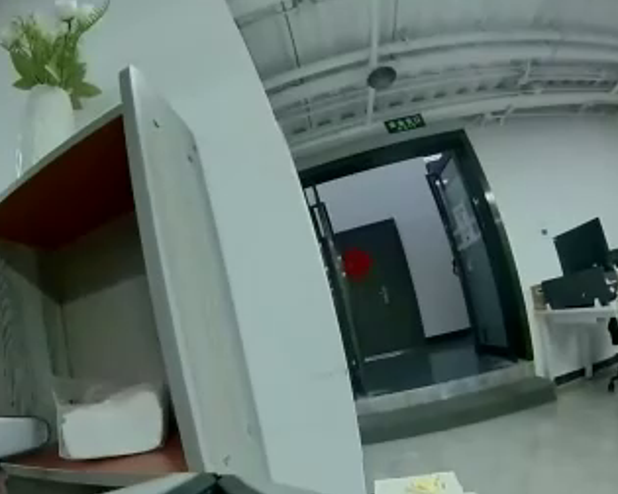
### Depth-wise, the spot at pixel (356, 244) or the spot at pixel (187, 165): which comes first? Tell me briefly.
Looks like the spot at pixel (187, 165).

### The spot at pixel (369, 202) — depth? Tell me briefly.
Around 3.96m.

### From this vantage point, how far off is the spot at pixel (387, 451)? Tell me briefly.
Approximately 1.95m.

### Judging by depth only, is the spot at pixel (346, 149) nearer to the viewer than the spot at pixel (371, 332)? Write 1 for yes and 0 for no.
1

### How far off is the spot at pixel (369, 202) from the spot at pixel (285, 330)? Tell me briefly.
About 3.82m apart.

